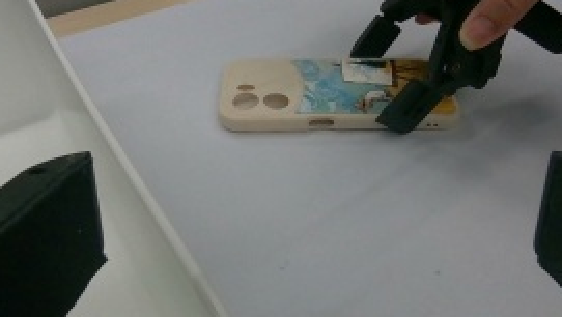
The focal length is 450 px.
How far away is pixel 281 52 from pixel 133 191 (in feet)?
0.873

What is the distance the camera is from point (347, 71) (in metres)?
0.342

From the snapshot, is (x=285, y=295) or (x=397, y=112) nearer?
(x=285, y=295)

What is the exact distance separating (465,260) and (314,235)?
80mm

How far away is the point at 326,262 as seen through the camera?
0.234 meters

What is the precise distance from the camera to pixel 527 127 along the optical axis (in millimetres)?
320

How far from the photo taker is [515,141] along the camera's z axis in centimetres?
30.7

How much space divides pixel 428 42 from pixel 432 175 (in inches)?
6.85

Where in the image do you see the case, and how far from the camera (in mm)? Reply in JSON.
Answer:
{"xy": [289, 98], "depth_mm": 316}

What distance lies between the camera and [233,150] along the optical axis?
295 millimetres

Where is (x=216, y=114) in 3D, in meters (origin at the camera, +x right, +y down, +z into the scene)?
(-0.046, -0.031, 0.321)

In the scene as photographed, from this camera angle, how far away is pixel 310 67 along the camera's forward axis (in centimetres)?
34.9

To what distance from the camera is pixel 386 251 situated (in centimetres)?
23.9

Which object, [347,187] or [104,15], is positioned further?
[104,15]

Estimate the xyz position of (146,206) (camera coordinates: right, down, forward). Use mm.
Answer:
(-42, 15, 140)

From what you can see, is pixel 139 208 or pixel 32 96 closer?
pixel 139 208

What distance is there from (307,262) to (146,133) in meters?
0.146

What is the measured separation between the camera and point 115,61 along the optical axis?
373 mm
